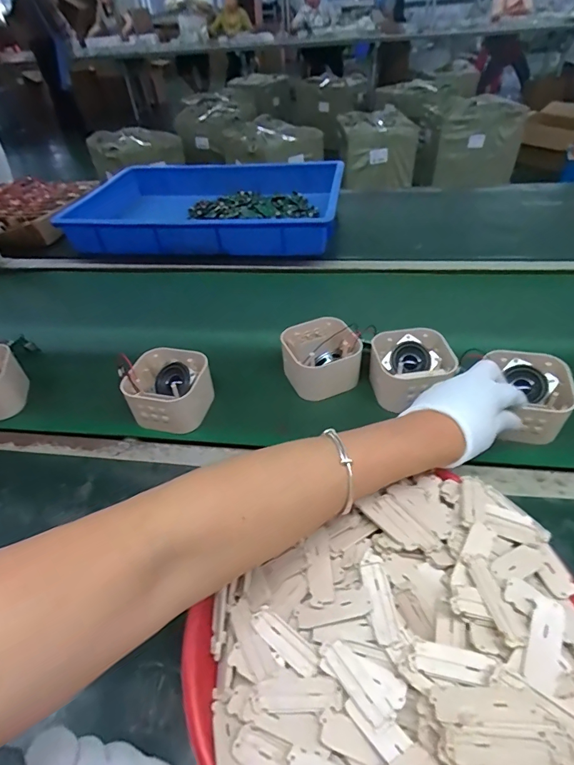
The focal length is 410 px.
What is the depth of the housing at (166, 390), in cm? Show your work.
Opposite edges: (119, 390), (214, 390)
Physical size ~ 11.6 cm
Apparent size = 214 - 119 = 95 px
Depth = focal length * physical size / apparent size = 410 * 11.6 / 95 = 50.1 cm
